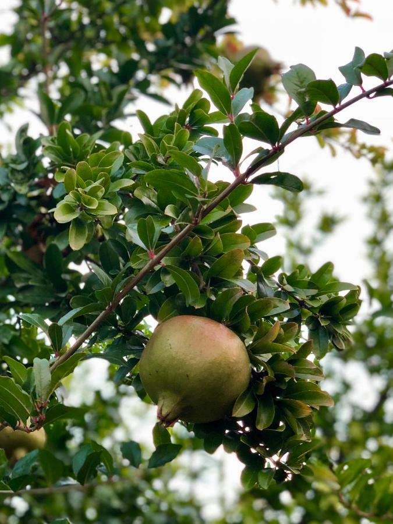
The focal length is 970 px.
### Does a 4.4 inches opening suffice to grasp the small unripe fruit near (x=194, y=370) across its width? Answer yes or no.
yes

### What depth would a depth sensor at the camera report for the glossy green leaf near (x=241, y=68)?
about 29.7 inches

